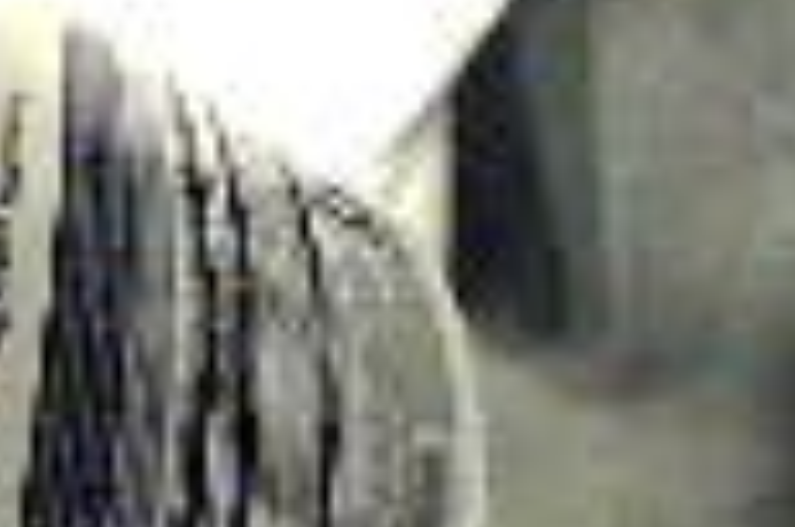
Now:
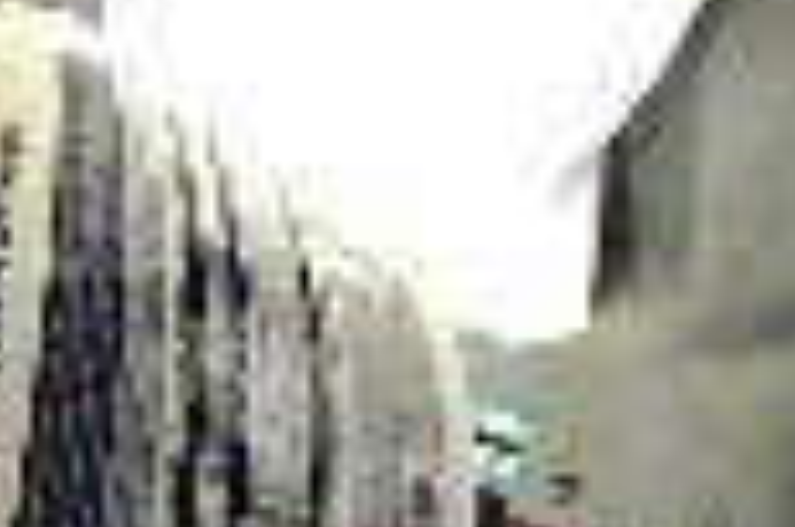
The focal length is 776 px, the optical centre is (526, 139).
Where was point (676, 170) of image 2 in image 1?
[548, 122]
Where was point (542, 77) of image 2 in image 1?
[359, 10]
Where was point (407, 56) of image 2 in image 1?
out of view
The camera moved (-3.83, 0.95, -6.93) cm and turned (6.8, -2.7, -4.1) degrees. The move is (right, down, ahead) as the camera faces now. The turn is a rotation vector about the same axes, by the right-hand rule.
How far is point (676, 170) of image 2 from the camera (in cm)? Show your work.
Match in image 1: (548, 122)
Lens distortion: small
Corrected for the turn = (548, 122) rotated by (-6.8, 2.7, 4.1) degrees = (583, 217)
Parallax in x = 583 − 676 = -93 px
Pixels from centre = 583 − 526 = 57 px
Depth = (focal length × move right − pixels from centre × move ahead) ÷ parallax = (776 × (-3.83) − 57 × (-6.93)) ÷ (-93) = (-2972.08 − (-395.01)) ÷ (-93) = -2577.07 ÷ (-93) = 27.7 cm
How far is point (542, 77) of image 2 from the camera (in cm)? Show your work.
Match in image 1: (359, 10)
Lens distortion: small
Corrected for the turn = (359, 10) rotated by (-6.8, 2.7, 4.1) degrees = (405, 94)
Parallax in x = 405 − 542 = -137 px
Pixels from centre = 405 − 526 = -121 px
Depth = (focal length × move right − pixels from centre × move ahead) ÷ parallax = (776 × (-3.83) − (-121) × (-6.93)) ÷ (-137) = (-2972.08 − 838.53) ÷ (-137) = -3810.61 ÷ (-137) = 27.8 cm
